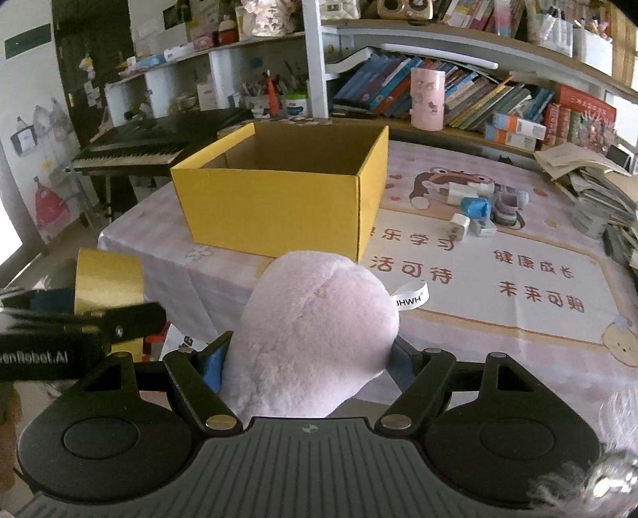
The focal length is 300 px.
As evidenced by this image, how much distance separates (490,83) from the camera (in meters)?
0.560

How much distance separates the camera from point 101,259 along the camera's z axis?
0.464 ft

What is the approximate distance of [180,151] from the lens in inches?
28.72

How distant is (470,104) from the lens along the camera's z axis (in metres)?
0.619

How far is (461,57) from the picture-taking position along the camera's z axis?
1.764ft

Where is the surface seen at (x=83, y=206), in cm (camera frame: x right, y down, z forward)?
(-98.2, -25.6, 101.3)

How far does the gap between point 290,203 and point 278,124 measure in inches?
9.31

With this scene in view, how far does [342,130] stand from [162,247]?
32.6 centimetres

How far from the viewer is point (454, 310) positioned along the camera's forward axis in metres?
0.280

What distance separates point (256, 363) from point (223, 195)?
0.264m

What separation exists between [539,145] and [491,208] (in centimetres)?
43.8

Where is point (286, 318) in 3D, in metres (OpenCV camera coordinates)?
(-0.008, 0.019, 0.107)

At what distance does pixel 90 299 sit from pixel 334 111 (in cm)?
80.4

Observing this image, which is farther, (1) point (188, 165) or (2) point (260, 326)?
(1) point (188, 165)

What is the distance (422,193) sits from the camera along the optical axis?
471mm

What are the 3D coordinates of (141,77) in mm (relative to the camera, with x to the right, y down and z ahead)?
(-838, -941, 1097)

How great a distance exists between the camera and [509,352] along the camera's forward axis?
0.232 m

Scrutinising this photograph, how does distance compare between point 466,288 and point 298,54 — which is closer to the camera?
point 466,288

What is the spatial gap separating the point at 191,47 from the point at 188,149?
1.668 ft

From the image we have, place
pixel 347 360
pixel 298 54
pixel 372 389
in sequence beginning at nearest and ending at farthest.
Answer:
pixel 347 360 → pixel 372 389 → pixel 298 54

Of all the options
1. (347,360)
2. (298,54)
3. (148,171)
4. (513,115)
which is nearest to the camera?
(347,360)

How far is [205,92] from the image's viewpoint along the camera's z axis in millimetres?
941

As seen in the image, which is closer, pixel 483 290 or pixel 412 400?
pixel 412 400
